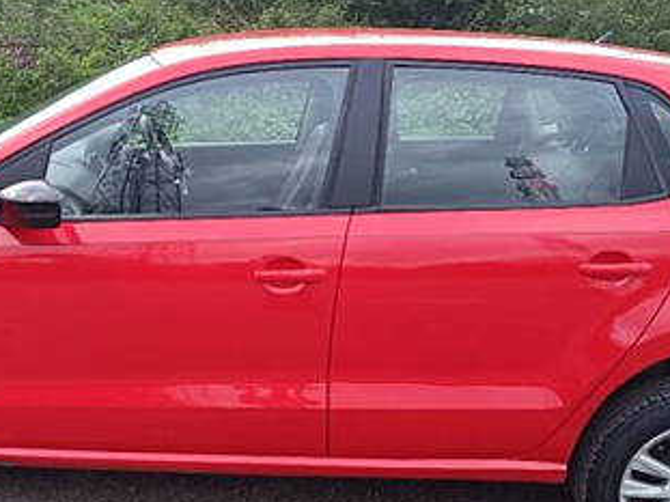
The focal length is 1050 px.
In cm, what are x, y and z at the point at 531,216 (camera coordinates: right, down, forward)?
(60, -10, 330)

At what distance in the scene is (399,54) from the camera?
3.45 metres

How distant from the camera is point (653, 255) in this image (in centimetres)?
327

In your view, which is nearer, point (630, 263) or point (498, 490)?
point (630, 263)

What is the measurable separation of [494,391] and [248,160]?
3.57 feet

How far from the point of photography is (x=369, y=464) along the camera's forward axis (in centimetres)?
343

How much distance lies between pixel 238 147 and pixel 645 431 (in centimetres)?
159

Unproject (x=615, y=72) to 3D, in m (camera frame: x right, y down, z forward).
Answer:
(0.90, -0.57, 3.49)

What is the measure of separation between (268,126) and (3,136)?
900mm

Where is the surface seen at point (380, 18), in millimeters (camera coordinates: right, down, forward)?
(505, -2664, 12185)

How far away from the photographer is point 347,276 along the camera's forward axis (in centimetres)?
324

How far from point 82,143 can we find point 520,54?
1460 mm

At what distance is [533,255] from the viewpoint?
3253mm

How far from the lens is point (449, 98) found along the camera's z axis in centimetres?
350

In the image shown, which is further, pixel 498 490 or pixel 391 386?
pixel 498 490

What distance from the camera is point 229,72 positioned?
11.3 ft

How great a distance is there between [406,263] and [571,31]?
967 centimetres

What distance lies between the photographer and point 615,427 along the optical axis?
11.0 ft

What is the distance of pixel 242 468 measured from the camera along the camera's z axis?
135 inches

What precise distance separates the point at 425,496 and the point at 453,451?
538mm
